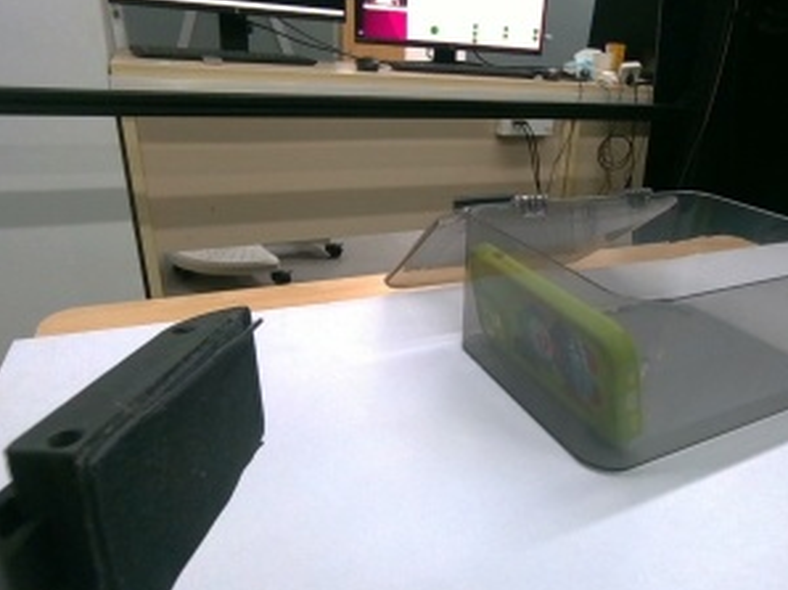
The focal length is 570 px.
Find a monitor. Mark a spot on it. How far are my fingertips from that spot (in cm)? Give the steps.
Where the fingertips would meet: pixel (527, 323), depth ≈ 11.2 cm
Monitor: pixel (442, 11), depth ≈ 175.2 cm
Ahead = object depth - fingertip depth = 175.2 - 11.2 = 164.0 cm
Right of the fingertips ≈ -10.3 cm
Down from the fingertips ≈ -85.9 cm
Straight-line distance = √(ahead² + right² + down²) = √(164.0² + (-10.3)² + (-85.9)²) = 185.4 cm
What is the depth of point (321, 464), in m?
0.284
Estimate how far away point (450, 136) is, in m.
1.557
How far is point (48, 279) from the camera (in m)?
1.249
